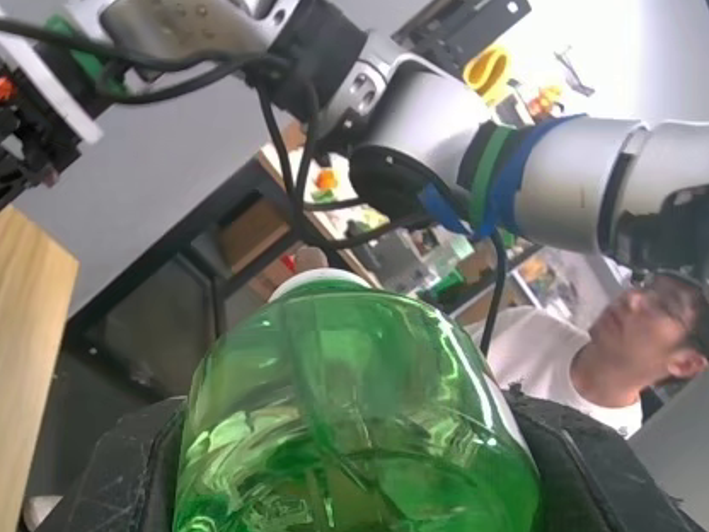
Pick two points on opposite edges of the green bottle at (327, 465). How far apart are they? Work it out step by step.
Physical size ~ 4.1 cm
Endpoints: (183, 423), (533, 526)
Size in pixels = sqrt((533 - 183)**2 + (526 - 423)**2) = 365 px
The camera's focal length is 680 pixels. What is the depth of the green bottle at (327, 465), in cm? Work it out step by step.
Distance = focal length * physical size / size in pixels = 680 * 4.1 / 365 = 7.6 cm
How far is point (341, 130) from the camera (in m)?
0.34
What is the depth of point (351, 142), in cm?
34.6
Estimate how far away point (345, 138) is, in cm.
34.4
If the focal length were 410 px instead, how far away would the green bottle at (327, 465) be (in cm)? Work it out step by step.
Distance = focal length * physical size / size in pixels = 410 * 4.1 / 365 = 4.6 cm
